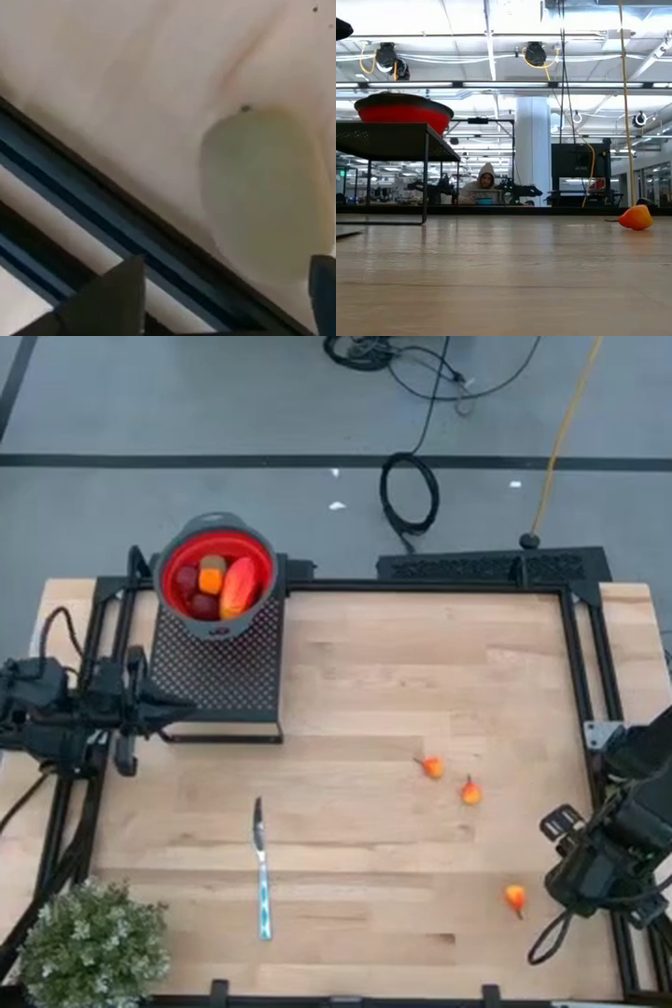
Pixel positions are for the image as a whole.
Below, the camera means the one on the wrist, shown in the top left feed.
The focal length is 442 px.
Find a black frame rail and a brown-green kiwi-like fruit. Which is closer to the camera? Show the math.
Black frame rail: pixel (86, 223), depth ~ 21.3 cm
Brown-green kiwi-like fruit: pixel (267, 196), depth ~ 15.6 cm
Depths: 15.6 < 21.3
Closer to the camera: brown-green kiwi-like fruit
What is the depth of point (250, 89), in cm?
18.4
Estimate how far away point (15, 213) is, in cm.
23.7
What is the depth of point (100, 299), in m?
0.08
